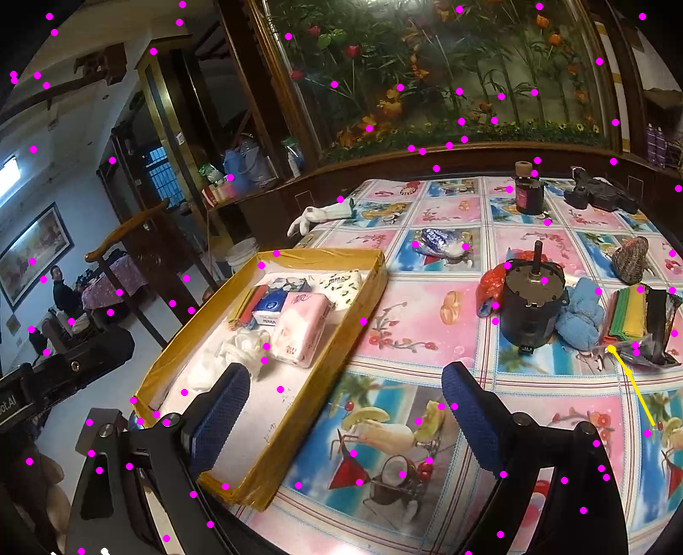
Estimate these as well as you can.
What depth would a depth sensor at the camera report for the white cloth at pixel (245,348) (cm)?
approximately 25.1 cm
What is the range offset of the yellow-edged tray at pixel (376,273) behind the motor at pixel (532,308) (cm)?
approximately 13.8 cm
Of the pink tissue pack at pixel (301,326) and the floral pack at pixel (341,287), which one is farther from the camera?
the floral pack
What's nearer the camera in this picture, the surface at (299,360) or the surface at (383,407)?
the surface at (383,407)
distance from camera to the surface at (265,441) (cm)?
approximately 20.3 cm
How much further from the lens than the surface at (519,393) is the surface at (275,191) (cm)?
approximately 133.5 cm
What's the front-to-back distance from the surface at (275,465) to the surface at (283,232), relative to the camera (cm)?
approximately 155.0 cm
